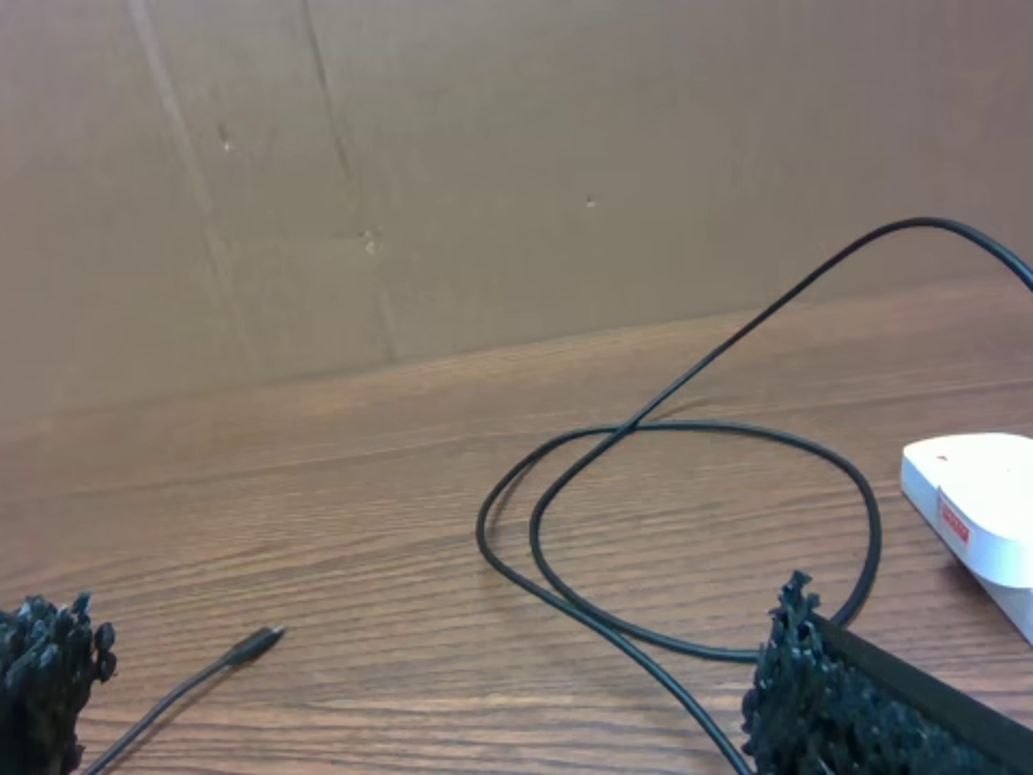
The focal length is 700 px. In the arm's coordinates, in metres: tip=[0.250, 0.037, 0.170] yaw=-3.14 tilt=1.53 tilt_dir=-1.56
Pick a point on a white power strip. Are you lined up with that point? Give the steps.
White power strip: pixel (1029, 524)
Where the gripper would land if lowered vertically: below the picture
Error right in the picture ≈ 0.195 m
Error up in the picture ≈ 0.138 m
Picture right, in the arm's axes = (cos(yaw), sin(yaw)) = (cos(-3.14), sin(-3.14)) = (-1.000, -0.002)
Picture up, in the arm's axes = (-sin(yaw), cos(yaw)) = (0.002, -1.000)
Move = error right · picture right + error up · picture up = 0.195 · (-1.000, -0.002) + 0.138 · (0.002, -1.000) = (-0.195, -0.138) m
New position = tip + move = (0.250, 0.037) + (-0.195, -0.138) = (0.055, -0.101) m
Length of the move = √((-0.195)² + (-0.138)²) = 0.239 m
Lined up (within 0.02 m)? 0.239 ≥ 0.02, so no
